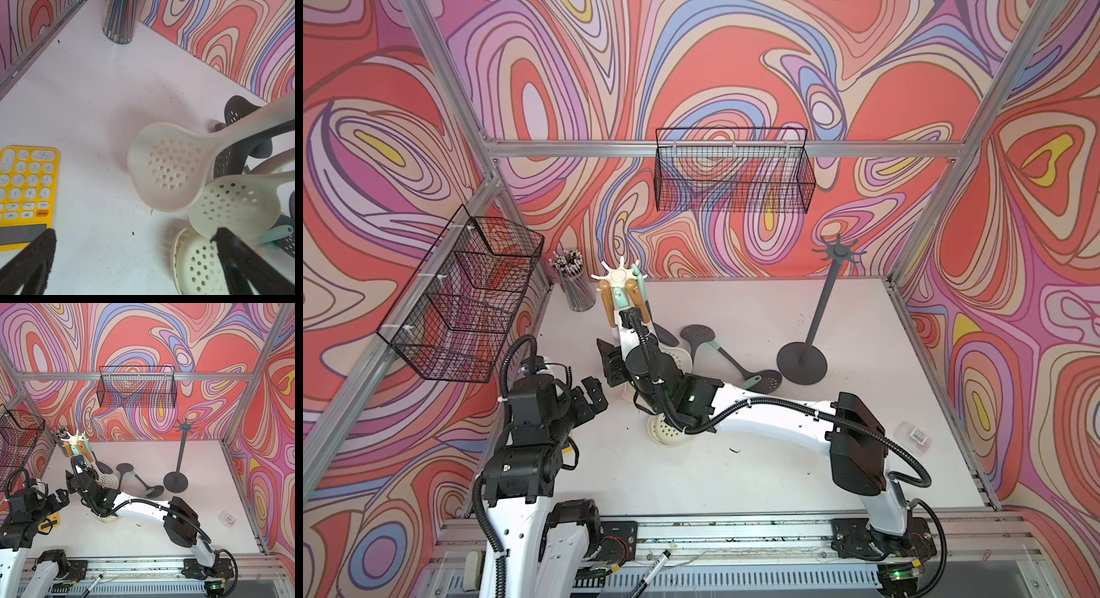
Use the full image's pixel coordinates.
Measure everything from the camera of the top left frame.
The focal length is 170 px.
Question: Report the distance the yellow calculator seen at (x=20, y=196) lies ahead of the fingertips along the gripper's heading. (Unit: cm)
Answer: 12.1 cm.

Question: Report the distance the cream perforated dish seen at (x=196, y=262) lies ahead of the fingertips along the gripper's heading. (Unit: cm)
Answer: 8.8 cm.

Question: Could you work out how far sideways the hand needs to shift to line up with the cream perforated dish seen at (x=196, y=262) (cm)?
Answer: 9.5 cm to the right.

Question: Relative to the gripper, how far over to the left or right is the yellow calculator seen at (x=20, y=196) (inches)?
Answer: 6.6 in to the left.

